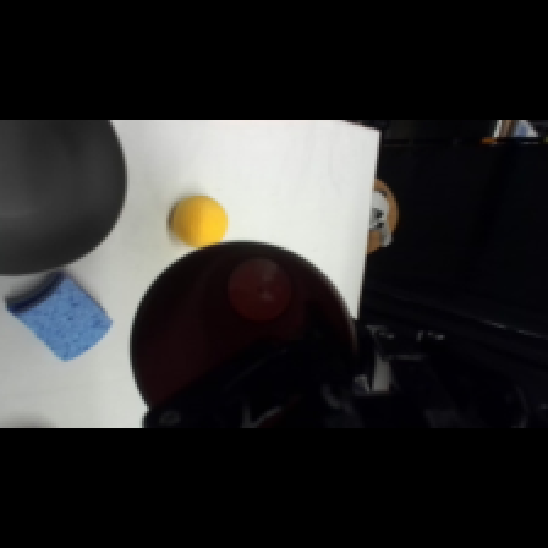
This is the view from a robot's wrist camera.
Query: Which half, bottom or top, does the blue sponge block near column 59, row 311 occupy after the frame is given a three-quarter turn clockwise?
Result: bottom
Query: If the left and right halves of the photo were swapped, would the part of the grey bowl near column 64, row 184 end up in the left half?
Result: no
